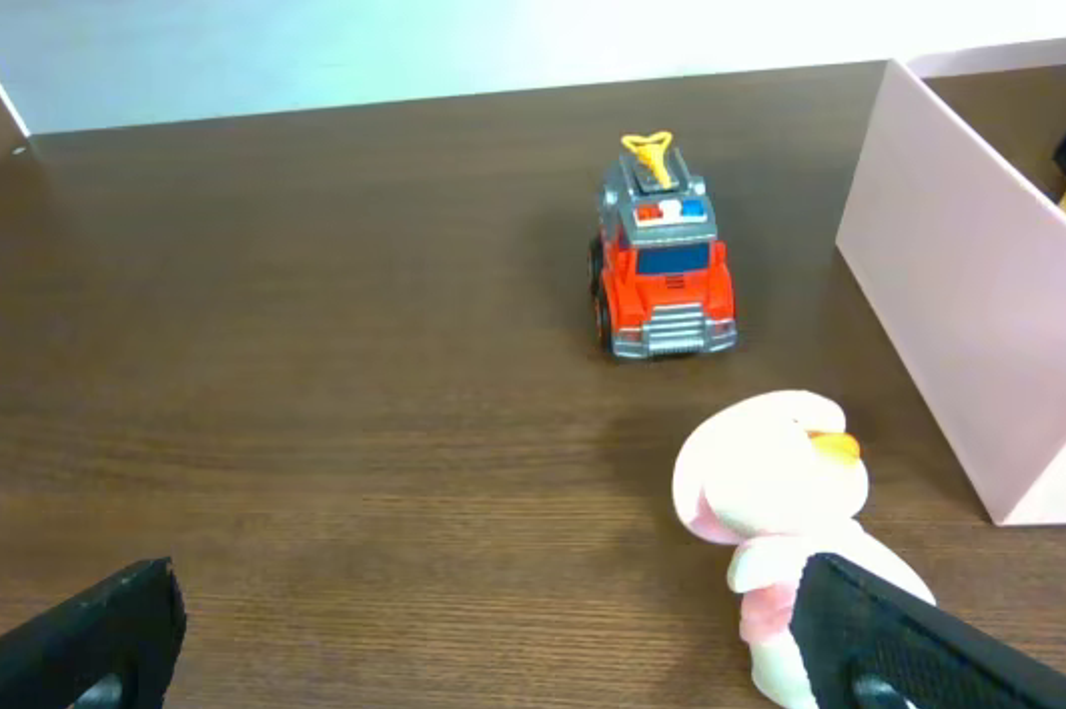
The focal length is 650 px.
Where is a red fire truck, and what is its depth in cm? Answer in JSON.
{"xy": [664, 279], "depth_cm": 29.2}
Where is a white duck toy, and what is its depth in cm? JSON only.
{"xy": [772, 481], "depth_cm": 21.2}
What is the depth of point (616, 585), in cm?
23.8
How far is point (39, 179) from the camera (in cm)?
57.7
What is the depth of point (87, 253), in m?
0.468
